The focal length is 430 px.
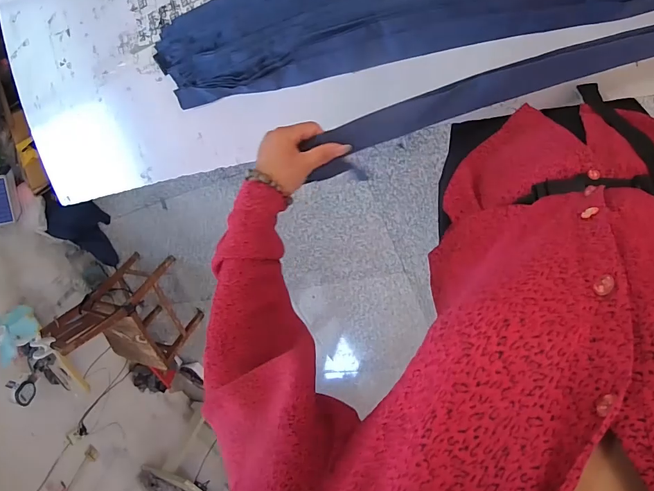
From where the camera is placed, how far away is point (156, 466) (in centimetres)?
255.0

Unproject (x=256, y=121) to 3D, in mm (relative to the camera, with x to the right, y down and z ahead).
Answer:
(-124, -203, 689)

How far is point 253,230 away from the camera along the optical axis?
0.440 metres

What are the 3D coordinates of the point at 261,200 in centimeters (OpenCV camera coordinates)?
(-7.0, -4.7, 45.1)

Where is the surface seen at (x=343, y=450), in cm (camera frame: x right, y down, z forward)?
(0.5, 13.1, 24.9)

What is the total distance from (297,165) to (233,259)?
0.125 m

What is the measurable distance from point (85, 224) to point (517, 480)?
2.680 m

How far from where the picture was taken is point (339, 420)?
29.0 centimetres

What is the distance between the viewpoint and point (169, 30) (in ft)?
2.088

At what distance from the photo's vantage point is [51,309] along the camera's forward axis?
7.592 ft

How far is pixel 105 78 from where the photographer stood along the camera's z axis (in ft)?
2.467

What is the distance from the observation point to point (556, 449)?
0.161 m

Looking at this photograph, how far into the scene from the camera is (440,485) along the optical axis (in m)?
0.169

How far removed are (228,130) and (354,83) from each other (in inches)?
9.41

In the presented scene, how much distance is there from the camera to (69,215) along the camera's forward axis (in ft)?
7.225

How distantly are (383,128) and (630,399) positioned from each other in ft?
1.244

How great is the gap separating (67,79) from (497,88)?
0.914m
